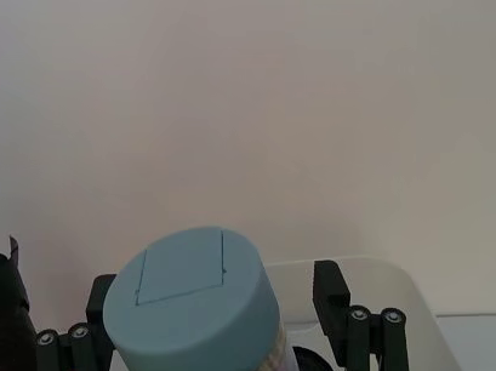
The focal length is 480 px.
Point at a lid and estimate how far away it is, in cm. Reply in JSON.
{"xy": [197, 309], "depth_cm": 12.2}
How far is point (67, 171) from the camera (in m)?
0.401
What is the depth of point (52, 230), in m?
0.429
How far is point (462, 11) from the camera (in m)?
0.308
